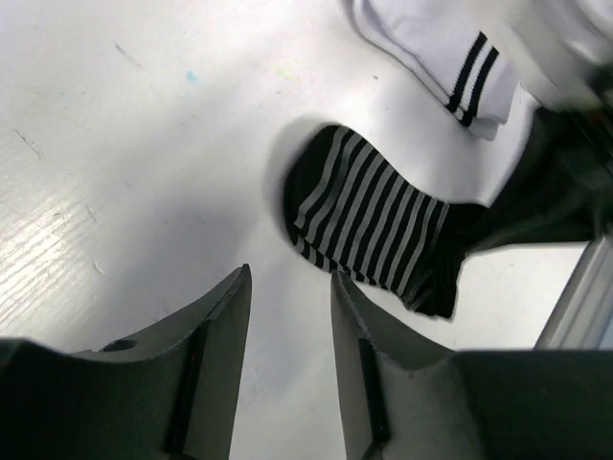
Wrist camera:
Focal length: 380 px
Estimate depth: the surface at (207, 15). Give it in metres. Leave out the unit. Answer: 0.214
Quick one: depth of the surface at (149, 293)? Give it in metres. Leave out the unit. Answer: 0.197
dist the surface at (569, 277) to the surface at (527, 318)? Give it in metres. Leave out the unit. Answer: 0.077
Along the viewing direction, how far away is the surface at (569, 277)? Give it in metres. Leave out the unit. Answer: 0.372
